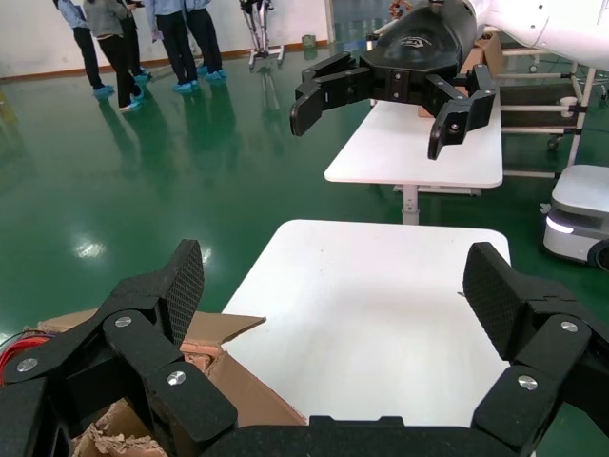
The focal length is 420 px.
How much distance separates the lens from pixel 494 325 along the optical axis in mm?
133

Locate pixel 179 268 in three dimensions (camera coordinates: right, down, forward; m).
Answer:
(-0.040, 0.013, 0.135)

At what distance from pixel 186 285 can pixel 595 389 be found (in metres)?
0.121

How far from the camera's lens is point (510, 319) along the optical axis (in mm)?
122

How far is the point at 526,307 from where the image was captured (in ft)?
0.384

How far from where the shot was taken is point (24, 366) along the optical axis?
93 mm

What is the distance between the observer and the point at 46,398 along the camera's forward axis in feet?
0.285

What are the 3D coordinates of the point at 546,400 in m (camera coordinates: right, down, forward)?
(0.047, 0.033, 0.079)

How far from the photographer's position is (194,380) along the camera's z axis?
86mm

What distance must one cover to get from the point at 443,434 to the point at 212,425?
0.041 m

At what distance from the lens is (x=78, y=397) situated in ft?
0.322

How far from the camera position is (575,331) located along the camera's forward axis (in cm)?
10.0

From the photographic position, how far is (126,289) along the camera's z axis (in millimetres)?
124

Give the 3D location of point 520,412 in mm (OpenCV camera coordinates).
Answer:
(40, 34, 76)
